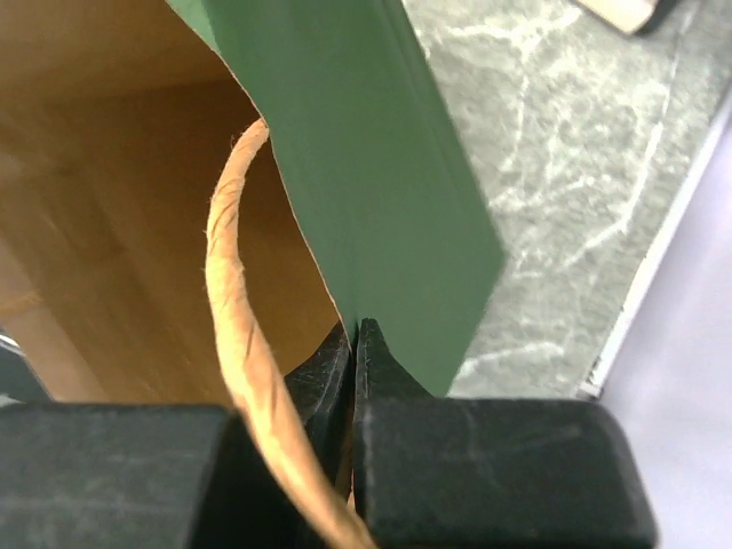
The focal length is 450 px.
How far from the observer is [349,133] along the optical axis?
0.15 meters

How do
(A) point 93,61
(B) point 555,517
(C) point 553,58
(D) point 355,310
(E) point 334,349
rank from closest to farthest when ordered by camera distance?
(B) point 555,517 → (E) point 334,349 → (D) point 355,310 → (A) point 93,61 → (C) point 553,58

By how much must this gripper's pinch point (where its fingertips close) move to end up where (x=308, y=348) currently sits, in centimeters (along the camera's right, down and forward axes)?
(-3.3, 2.5, 10.9)

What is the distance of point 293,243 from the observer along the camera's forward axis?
0.915ft

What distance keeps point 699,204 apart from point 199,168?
439mm

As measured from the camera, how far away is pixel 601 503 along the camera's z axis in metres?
0.03

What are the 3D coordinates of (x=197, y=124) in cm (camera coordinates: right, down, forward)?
(-9.4, -7.9, 23.8)

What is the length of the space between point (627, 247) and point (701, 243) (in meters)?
0.07

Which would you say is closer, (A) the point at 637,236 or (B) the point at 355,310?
(B) the point at 355,310

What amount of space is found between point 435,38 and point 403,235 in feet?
0.94

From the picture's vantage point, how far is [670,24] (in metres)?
0.39

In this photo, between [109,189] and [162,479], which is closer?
[162,479]

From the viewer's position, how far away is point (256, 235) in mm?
262

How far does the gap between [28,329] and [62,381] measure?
0.02m

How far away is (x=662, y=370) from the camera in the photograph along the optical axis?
1.391 ft

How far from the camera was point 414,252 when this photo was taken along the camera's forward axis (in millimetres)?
186

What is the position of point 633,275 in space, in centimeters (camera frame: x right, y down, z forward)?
(24.5, 0.3, 42.2)

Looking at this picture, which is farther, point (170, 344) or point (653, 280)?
point (653, 280)

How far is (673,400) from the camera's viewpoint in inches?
16.33

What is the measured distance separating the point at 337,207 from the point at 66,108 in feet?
0.45

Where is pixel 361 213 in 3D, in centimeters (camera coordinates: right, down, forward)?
(-0.4, -2.0, 15.1)

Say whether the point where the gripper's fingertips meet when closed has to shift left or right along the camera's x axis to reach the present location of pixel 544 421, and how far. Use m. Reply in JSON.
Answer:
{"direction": "right", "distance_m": 0.018}

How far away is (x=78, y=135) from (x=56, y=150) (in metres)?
0.01

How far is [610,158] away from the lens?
40.8cm

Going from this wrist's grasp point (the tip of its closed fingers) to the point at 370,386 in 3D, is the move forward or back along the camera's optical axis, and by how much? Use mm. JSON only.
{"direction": "back", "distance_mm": 61}

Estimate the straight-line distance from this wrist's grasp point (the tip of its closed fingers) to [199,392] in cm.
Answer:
10.7

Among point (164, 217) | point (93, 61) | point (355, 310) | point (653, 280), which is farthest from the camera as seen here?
point (653, 280)
